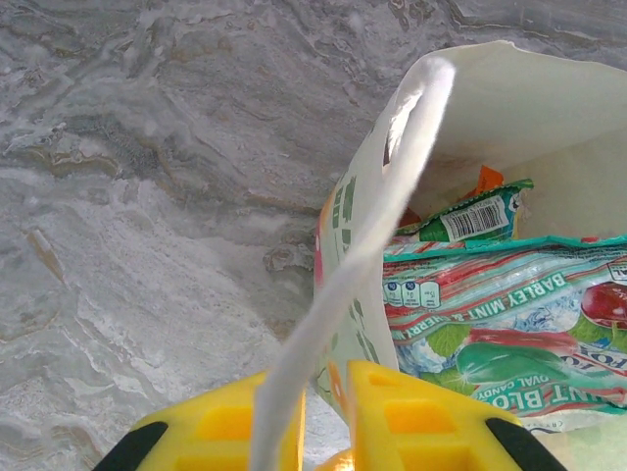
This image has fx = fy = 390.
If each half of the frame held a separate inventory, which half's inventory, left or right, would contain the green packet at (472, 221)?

right

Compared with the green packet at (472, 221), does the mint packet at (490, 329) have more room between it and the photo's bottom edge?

no

